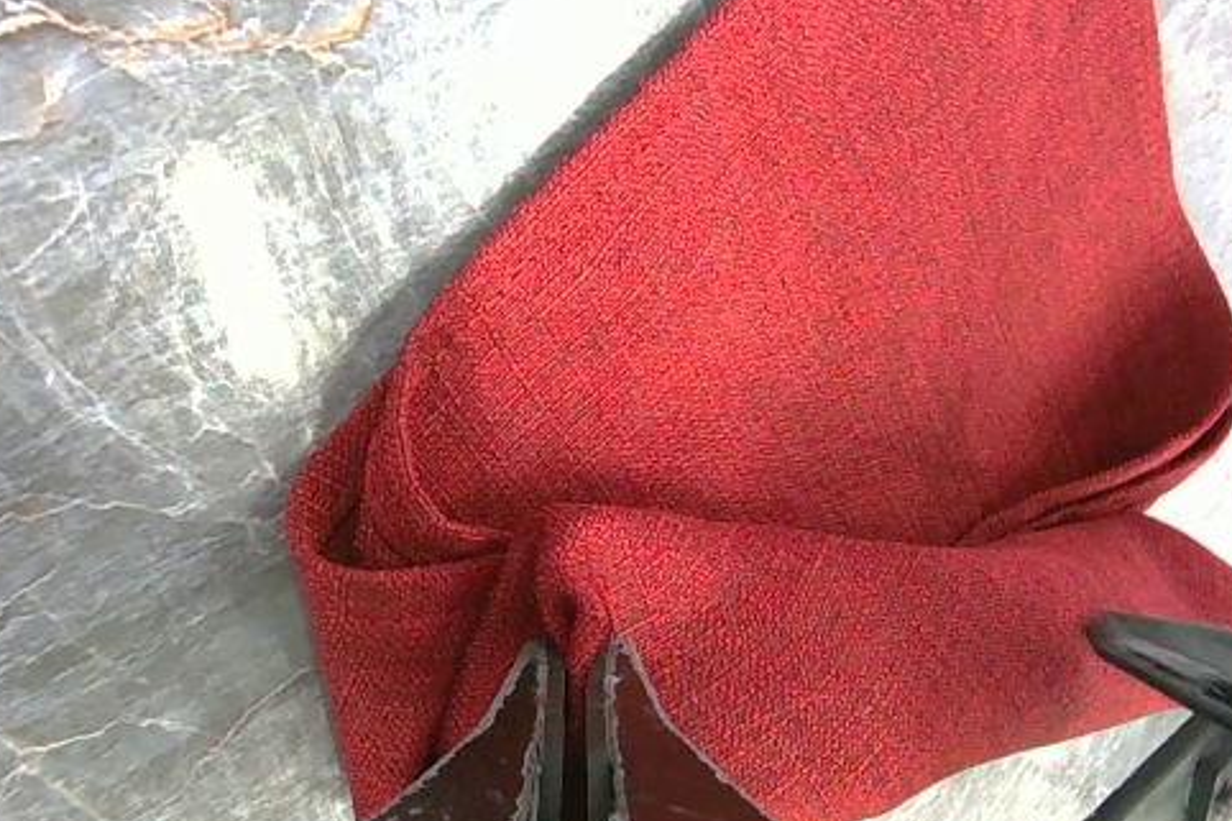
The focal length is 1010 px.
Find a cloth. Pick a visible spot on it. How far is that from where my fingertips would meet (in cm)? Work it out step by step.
Where the fingertips would meet: pixel (578, 661), depth ≈ 14.9 cm
Cloth: pixel (811, 397), depth ≈ 18.9 cm
Ahead = object depth − fingertip depth = 18.9 − 14.9 = 4.0 cm
Right of the fingertips ≈ 4.3 cm
Down from the fingertips ≈ -4.5 cm
Total distance = √(ahead² + right² + down²) = √(4.0² + 4.3² + (-4.5)²) = 7.4 cm
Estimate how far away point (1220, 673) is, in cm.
16.1
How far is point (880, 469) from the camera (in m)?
0.209
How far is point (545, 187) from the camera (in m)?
0.139
